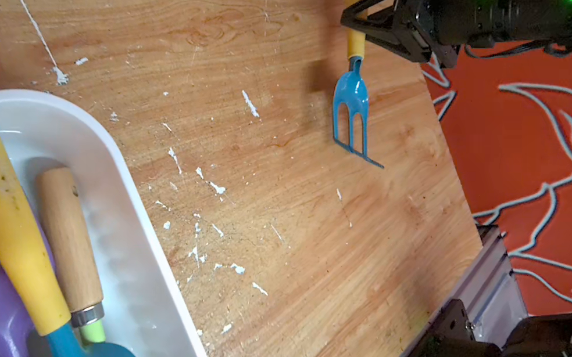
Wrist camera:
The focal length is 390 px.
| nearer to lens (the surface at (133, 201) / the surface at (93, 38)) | the surface at (133, 201) |
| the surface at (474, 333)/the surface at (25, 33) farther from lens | the surface at (474, 333) |
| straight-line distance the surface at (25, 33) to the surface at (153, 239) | 16.0 cm |
